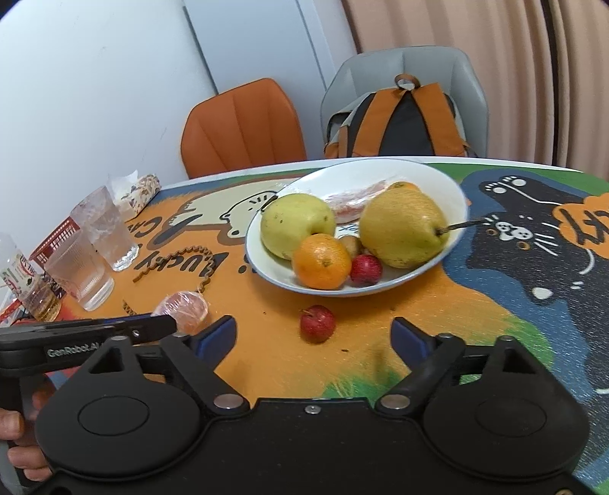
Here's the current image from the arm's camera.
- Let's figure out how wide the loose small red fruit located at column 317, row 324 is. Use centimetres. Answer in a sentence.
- Width-wise, the loose small red fruit located at column 317, row 324 comes in at 2.6 centimetres.
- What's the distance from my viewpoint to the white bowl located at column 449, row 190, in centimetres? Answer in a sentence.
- From where the picture was taken, the white bowl located at column 449, row 190 is about 23.9 centimetres away.
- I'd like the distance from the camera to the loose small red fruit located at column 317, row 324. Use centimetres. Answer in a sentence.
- The range from the camera to the loose small red fruit located at column 317, row 324 is 19.3 centimetres.
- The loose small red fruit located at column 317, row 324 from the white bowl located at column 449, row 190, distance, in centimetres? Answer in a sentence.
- The estimated distance from the white bowl located at column 449, row 190 to the loose small red fruit located at column 317, row 324 is 17.0 centimetres.
